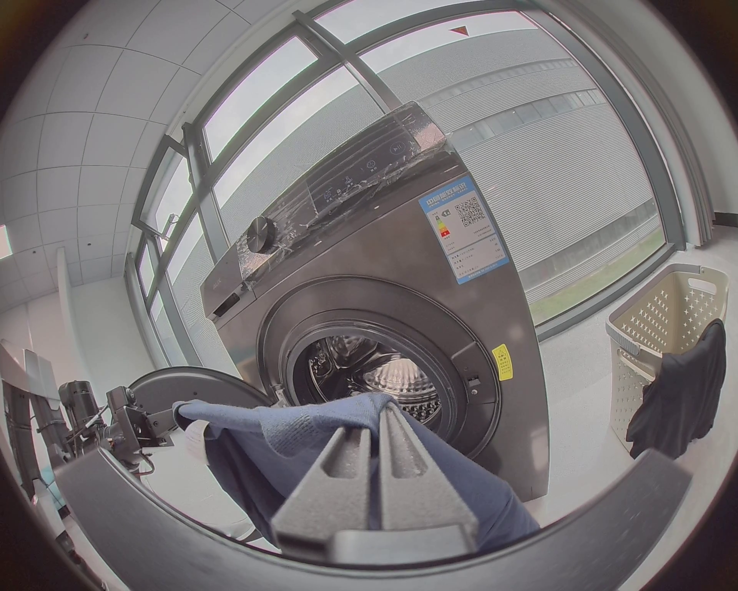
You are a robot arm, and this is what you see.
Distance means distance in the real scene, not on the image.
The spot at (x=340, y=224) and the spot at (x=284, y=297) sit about 15.6 centimetres from each other.
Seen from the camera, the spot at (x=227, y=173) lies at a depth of 127.8 centimetres.
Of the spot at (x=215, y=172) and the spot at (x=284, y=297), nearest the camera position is the spot at (x=284, y=297).
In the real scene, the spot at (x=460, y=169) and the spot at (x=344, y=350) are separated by 62.1 centimetres, point to point.
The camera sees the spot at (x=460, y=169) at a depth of 19.4 centimetres.
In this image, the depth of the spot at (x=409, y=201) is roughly 21.9 centimetres.
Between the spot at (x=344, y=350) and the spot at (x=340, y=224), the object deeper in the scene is the spot at (x=344, y=350).
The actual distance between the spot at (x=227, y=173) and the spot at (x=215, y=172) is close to 14.0 centimetres.
